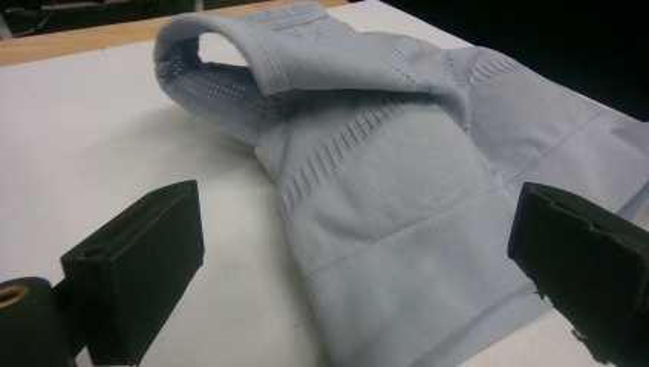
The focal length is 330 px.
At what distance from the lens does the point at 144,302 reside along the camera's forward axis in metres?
0.066

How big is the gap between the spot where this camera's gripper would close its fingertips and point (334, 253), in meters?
0.051

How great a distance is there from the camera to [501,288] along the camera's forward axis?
0.565 feet

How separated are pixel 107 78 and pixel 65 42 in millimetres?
124

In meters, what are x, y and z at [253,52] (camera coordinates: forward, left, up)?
(0.171, 0.037, 0.068)

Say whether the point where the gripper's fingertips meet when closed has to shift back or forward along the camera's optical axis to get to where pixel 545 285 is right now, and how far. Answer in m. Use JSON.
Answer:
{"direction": "back", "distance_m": 0.037}

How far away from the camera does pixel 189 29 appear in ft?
0.603

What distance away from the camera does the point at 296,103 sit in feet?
0.679

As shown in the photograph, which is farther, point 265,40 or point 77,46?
point 77,46

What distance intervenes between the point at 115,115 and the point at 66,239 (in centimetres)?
11.0

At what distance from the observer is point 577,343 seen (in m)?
0.177

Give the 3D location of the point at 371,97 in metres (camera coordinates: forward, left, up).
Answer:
(0.206, -0.029, 0.054)

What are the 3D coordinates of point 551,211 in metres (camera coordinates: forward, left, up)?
(0.075, -0.052, -0.006)

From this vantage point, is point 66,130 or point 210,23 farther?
point 66,130

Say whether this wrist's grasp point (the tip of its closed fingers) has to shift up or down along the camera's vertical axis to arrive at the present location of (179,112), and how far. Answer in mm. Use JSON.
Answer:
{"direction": "up", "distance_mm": 64}

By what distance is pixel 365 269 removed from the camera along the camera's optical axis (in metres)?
0.152

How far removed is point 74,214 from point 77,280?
0.159 meters

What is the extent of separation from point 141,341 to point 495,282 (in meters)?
0.165

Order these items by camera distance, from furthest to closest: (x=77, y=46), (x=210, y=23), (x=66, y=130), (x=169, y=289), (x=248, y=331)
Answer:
(x=77, y=46) > (x=66, y=130) > (x=210, y=23) > (x=248, y=331) > (x=169, y=289)

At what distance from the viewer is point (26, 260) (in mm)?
162

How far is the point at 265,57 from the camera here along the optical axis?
0.173 meters

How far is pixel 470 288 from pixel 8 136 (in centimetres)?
29.5

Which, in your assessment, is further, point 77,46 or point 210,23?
point 77,46

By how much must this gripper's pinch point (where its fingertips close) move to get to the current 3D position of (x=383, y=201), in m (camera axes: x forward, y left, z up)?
(0.058, -0.021, -0.001)

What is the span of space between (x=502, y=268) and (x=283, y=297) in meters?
0.116

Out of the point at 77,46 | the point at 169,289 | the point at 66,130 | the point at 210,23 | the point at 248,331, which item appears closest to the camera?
the point at 169,289

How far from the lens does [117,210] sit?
0.189 meters
